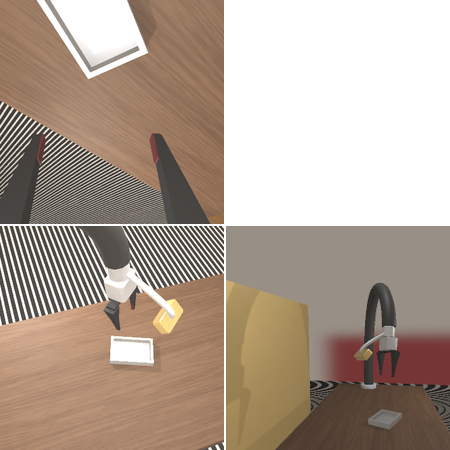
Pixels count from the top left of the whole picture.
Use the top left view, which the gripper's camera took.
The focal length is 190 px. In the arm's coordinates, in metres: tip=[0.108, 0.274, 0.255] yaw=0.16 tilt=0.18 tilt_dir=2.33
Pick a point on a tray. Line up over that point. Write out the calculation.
Tray: at (97, 32)
Spot straight below the gripper: (110, 38)
Error right in the image ≈ -0.016 m
Error up in the image ≈ 0.008 m
Image right, in the arm's axes = (cos(yaw), sin(yaw)) = (cos(0.16), sin(0.16)) = (0.987, 0.159)
Image up, in the arm's axes = (-sin(yaw), cos(yaw)) = (-0.159, 0.987)
Move = error right · image right + error up · image up = -0.016 · (0.987, 0.159) + 0.008 · (-0.159, 0.987) = (-0.017, 0.005) m
Goal = tip + move = (0.108, 0.274) + (-0.017, 0.005) = (0.091, 0.279) m
Distance to move = √((-0.017)² + 0.005²) = 0.018 m
Lined up before moving (within 0.02 m)? 0.018 < 0.02, so yes
